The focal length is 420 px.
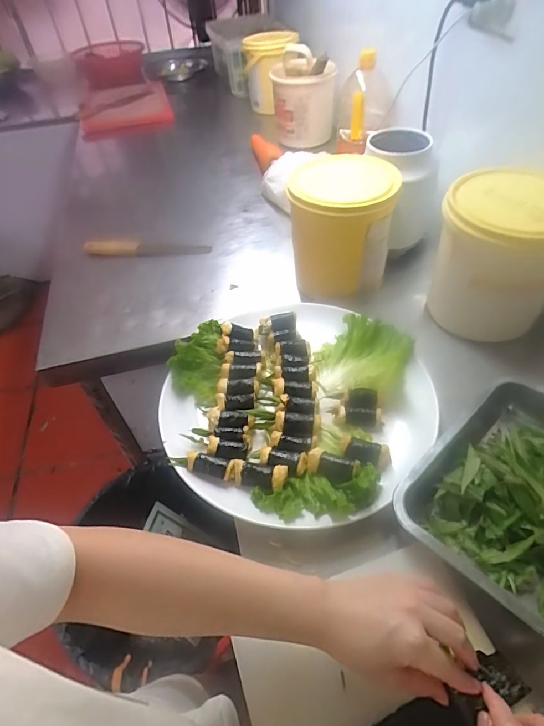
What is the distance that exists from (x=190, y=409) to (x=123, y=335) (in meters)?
0.24

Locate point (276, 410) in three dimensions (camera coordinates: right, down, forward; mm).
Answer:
(6, 60, 532)

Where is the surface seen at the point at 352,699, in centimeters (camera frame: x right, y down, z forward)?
(6.7, 28.1, 35.1)

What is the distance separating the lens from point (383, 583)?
13.74 inches

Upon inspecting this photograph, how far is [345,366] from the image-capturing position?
58.3cm

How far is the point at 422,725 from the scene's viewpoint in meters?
0.34

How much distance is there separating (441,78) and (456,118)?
10.6 centimetres

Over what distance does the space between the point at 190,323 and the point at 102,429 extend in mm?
1030

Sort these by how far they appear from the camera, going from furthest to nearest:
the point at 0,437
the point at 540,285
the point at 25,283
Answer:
1. the point at 25,283
2. the point at 0,437
3. the point at 540,285

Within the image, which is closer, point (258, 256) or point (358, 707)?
point (358, 707)

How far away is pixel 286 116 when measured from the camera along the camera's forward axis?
3.636ft

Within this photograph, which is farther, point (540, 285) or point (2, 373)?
point (2, 373)

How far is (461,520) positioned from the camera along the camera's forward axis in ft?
1.46

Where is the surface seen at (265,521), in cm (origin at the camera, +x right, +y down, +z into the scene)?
(-0.7, 16.6, 44.2)

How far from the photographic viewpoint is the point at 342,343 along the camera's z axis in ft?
1.97

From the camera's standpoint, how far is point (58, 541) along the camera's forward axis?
0.29m

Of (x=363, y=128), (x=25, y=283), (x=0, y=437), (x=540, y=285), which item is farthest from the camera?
(x=25, y=283)

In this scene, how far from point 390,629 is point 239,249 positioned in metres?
0.74

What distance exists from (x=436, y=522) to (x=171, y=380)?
362 mm

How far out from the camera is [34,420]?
5.088ft

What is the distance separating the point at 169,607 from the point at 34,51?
6.442 feet

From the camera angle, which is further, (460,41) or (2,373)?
(2,373)

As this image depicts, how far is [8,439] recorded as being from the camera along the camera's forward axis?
1.58 meters
